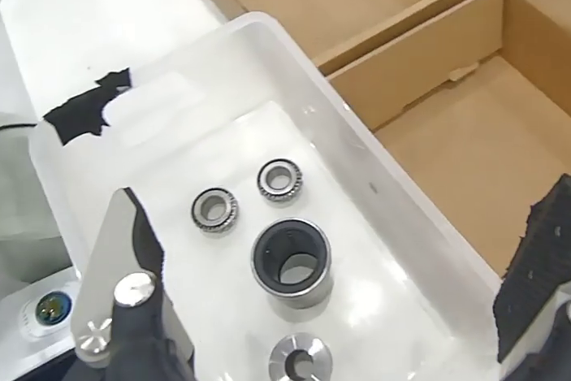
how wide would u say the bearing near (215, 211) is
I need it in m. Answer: 0.038 m wide.
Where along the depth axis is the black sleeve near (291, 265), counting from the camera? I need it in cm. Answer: Roughly 29.8 cm.
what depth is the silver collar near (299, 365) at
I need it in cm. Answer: It's 24.3 cm away.
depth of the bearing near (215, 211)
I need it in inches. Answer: Estimated at 13.0 in.
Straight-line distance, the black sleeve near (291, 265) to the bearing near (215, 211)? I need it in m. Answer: My estimate is 0.085 m.
